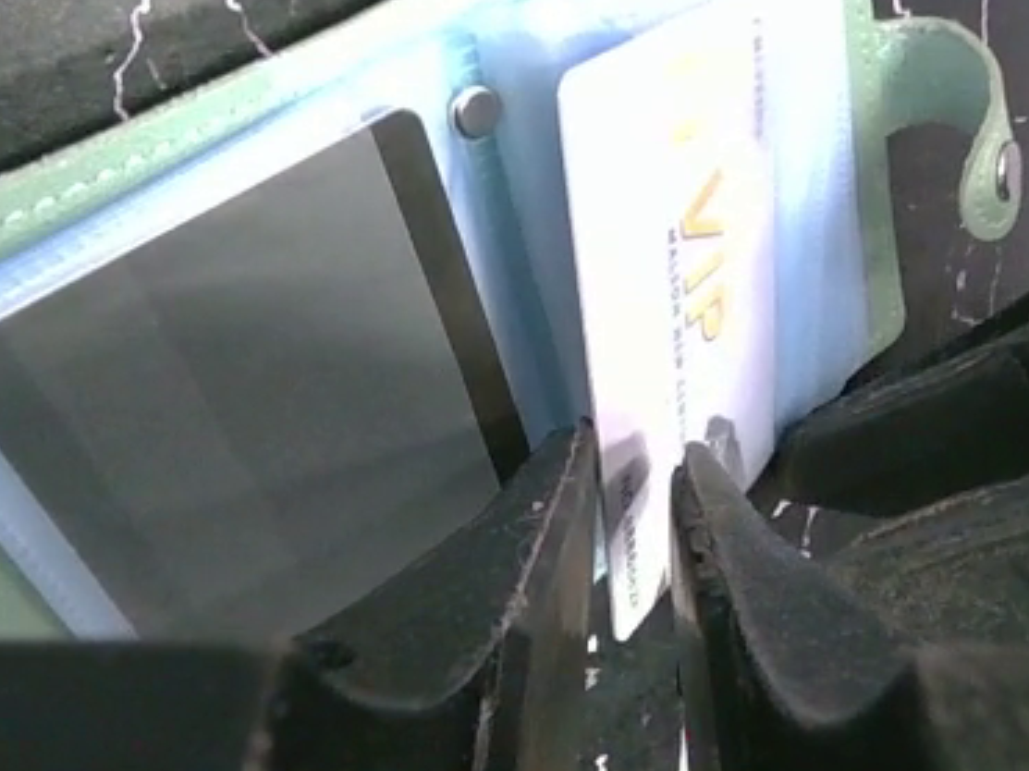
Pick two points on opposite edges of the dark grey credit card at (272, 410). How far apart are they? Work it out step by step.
Actual size ≈ 5.4 cm
Edges: (59, 524), (468, 307)
Apparent size = √((468 − 59)² + (524 − 307)²) = 463 px
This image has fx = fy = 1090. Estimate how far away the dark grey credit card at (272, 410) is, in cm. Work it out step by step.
Depth = focal length × actual size / apparent size = 1090 × 5.4 / 463 = 12.7 cm
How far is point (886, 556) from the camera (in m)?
0.16
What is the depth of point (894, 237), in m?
0.21
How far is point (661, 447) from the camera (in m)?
0.16
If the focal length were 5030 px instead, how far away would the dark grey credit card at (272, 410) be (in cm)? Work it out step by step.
Depth = focal length × actual size / apparent size = 5030 × 5.4 / 463 = 58.7 cm
